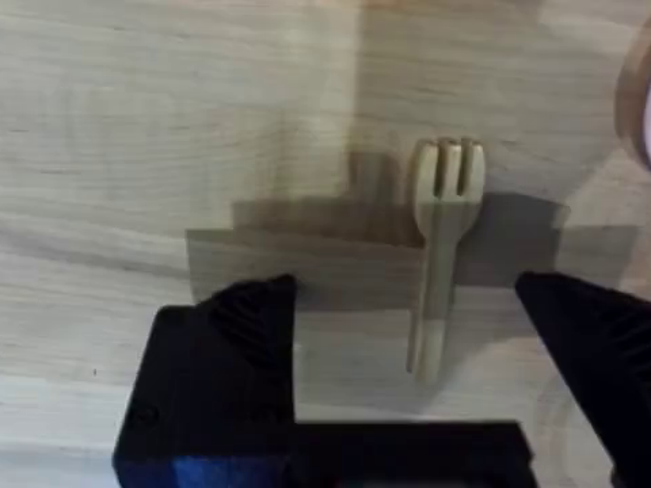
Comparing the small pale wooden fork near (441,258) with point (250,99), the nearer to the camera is point (250,99).
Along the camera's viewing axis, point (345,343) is 22cm out.
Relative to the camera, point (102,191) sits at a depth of 18cm.
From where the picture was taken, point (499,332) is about 23cm away.
